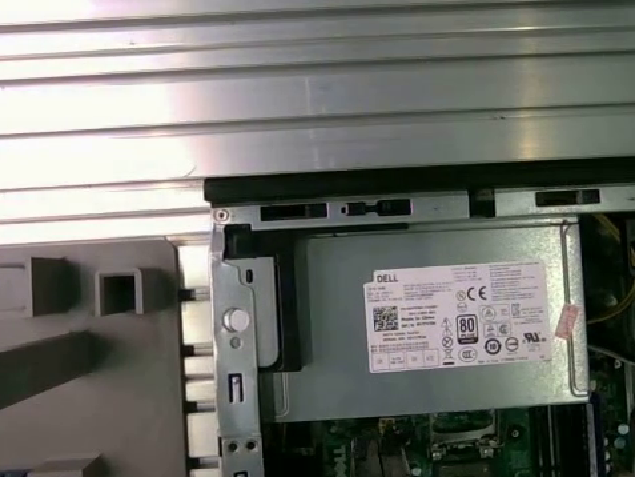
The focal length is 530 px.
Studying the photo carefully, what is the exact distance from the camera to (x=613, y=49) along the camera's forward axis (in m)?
0.38

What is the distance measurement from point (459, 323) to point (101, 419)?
0.911ft

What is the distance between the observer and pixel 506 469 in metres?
0.35

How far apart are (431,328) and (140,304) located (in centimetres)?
19.9

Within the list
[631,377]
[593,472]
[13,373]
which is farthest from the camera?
[631,377]

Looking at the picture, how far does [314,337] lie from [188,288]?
187 mm

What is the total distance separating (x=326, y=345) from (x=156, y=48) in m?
0.28

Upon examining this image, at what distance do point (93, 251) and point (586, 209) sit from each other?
320 mm

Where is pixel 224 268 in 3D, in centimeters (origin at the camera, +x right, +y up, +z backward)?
(-3.6, -1.2, -20.9)

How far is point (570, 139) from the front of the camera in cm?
38.0

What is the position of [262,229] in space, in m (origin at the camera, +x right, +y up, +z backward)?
(-0.022, 0.003, -0.214)

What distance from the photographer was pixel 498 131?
382 millimetres

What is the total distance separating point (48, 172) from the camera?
0.39m

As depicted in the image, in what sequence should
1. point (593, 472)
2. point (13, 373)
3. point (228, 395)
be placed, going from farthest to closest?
point (593, 472), point (13, 373), point (228, 395)

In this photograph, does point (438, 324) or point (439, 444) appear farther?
point (439, 444)

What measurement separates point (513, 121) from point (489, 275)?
0.20 metres

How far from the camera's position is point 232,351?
207 mm

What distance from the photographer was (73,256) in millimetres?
383

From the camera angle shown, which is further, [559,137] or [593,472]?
[559,137]

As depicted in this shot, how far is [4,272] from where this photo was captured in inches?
15.00

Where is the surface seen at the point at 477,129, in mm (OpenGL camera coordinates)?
(117, 79, -383)

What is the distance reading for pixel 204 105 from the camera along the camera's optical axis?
39.1 cm

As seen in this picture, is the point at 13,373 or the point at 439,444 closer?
the point at 13,373
